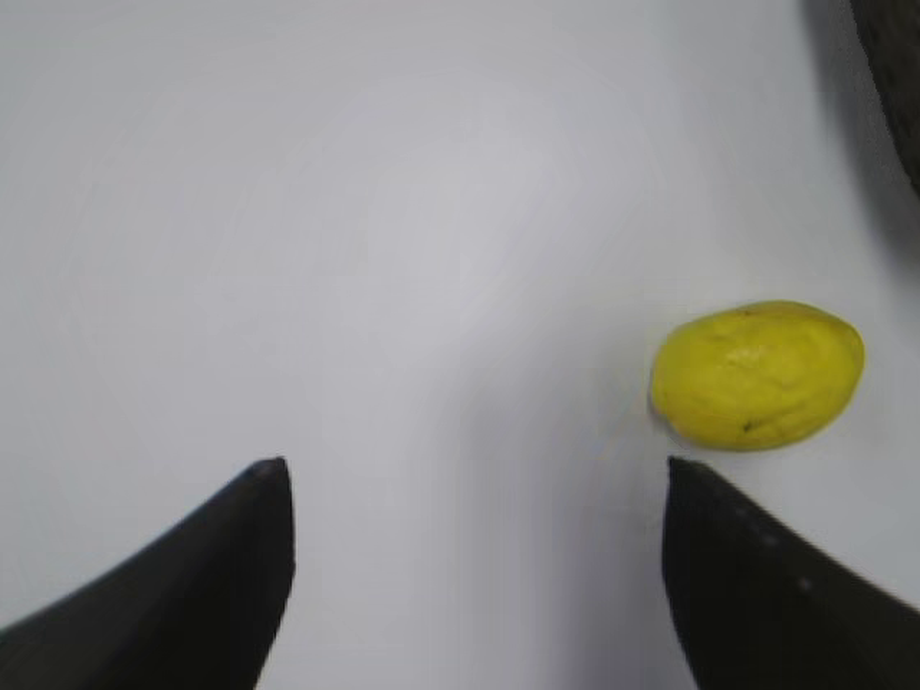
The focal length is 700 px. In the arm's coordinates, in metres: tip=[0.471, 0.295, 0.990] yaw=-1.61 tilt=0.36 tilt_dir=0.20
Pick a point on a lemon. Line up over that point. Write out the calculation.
Lemon: at (758, 375)
Where the gripper would land: (511, 386)
Gap right in the image: about 0.098 m
Gap up in the image: about 0.012 m
Image right, in the arm's axes = (cos(yaw), sin(yaw)) = (cos(-1.61), sin(-1.61)) = (-0.039, -0.999)
Image up, in the arm's axes = (-sin(yaw), cos(yaw)) = (0.999, -0.039)
Move = gap right * image right + gap up * image up = 0.098 * (-0.039, -0.999) + 0.012 * (0.999, -0.039) = (0.008, -0.098) m
Target = tip + move = (0.471, 0.295) + (0.008, -0.098) = (0.479, 0.197) m
Distance to move = sqrt(0.008^2 + (-0.098)^2) = 0.098 m
Lined up before moving (within 0.02 m)? 0.098 >= 0.02, so no
